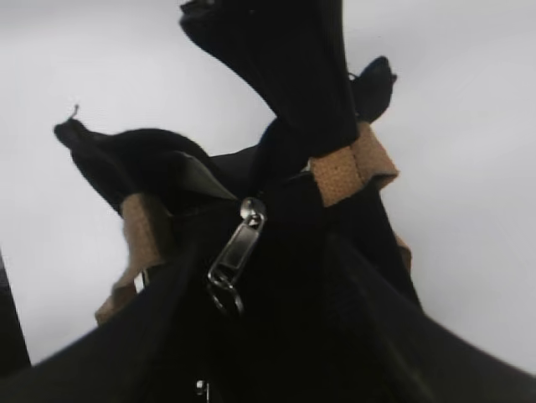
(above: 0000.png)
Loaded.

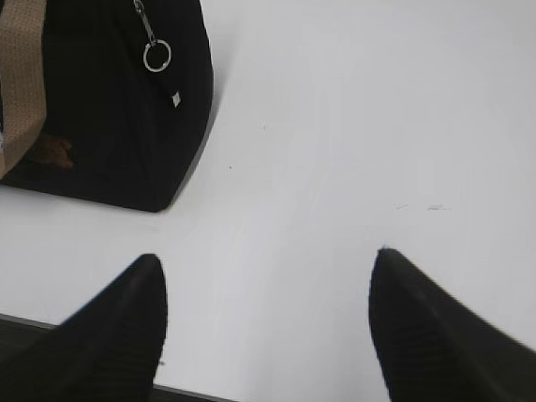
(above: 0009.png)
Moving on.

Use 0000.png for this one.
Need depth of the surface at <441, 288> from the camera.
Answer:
Roughly 32.3 centimetres from the viewpoint.
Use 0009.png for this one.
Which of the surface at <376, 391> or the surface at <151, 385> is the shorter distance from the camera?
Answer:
It's the surface at <151, 385>.
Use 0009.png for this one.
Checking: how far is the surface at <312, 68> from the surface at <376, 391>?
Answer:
roughly 32.7 centimetres
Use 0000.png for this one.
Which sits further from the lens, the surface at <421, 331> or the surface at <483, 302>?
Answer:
My answer is the surface at <483, 302>.
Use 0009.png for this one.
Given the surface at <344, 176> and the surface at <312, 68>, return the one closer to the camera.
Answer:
The surface at <344, 176> is closer to the camera.
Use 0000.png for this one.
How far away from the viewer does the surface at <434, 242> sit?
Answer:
Roughly 33.0 centimetres.
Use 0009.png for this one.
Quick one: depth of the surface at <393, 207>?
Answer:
That's 39.9 centimetres.
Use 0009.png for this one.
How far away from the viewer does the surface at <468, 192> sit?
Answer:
Approximately 40.9 centimetres.
